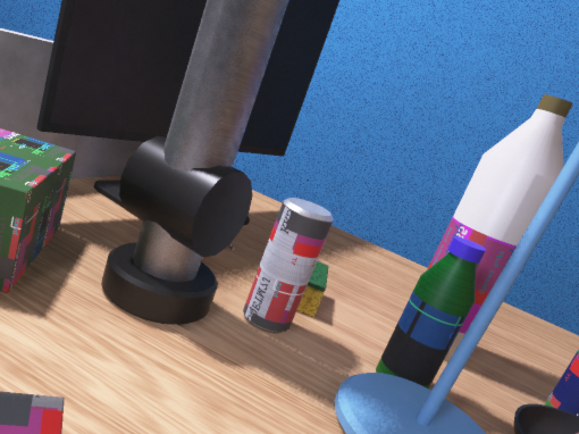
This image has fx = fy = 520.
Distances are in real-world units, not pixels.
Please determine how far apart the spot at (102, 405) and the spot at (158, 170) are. 20.4 cm
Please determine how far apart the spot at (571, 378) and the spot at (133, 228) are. 53.1 cm
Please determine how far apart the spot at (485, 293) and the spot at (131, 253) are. 39.3 cm
